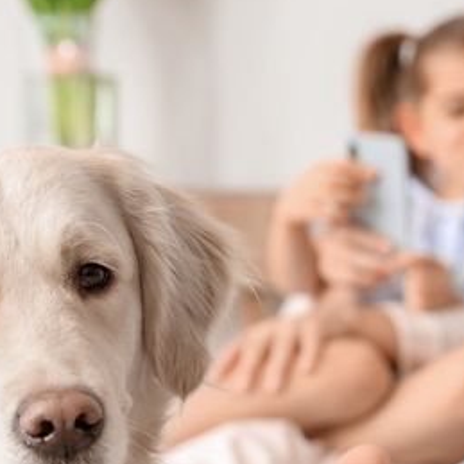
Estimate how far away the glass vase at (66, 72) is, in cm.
327.1
